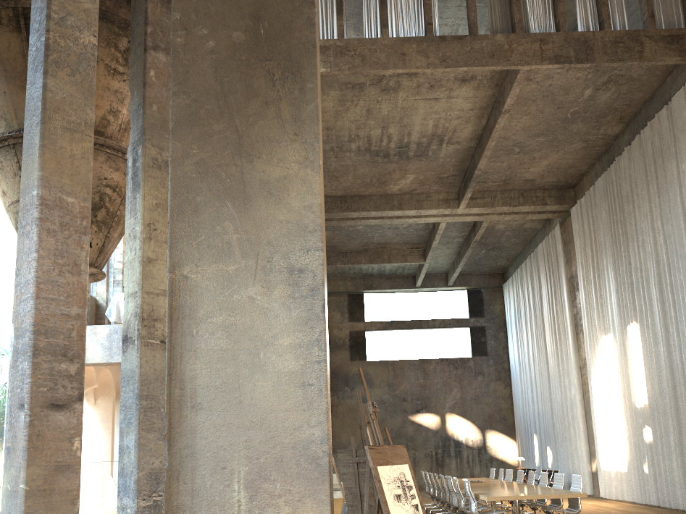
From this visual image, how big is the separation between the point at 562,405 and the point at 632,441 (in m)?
4.98

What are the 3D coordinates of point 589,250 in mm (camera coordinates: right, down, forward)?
(7024, -187, 18241)

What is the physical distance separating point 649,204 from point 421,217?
7.30 metres

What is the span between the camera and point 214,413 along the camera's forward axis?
4178mm

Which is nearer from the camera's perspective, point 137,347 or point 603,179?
point 137,347

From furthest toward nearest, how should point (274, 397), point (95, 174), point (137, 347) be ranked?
point (95, 174)
point (137, 347)
point (274, 397)

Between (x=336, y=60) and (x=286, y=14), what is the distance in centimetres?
807

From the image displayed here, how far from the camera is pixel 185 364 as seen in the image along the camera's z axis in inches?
169

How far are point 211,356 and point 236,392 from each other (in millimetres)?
302

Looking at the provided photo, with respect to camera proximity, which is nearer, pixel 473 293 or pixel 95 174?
pixel 95 174

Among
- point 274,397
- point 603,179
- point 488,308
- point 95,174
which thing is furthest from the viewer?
point 488,308

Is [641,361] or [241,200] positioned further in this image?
[641,361]

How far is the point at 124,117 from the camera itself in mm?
7231

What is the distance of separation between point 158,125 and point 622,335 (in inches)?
535

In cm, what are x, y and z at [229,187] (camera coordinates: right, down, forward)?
(-81, -49, 467)

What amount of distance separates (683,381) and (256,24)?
12.0 meters

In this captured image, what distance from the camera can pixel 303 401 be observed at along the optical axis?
165 inches

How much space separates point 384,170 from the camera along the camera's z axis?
18.4 meters

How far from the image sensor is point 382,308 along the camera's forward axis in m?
57.5

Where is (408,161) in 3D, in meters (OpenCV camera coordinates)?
(1.78, -2.59, 17.87)

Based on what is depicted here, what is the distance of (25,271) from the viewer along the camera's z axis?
12.4 ft

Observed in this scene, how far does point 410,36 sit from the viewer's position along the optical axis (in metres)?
13.1

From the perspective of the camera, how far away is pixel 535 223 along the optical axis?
74.9ft
